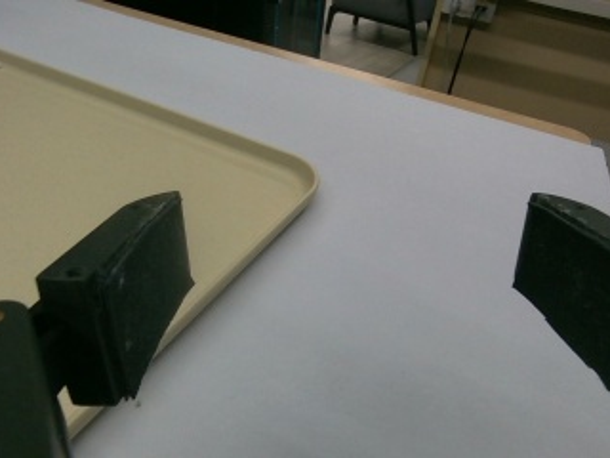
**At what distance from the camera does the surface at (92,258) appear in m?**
0.072

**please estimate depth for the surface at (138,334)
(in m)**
0.077

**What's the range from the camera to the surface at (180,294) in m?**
0.097

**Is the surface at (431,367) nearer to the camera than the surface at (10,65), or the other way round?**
surface at (431,367)

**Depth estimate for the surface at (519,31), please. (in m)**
1.338

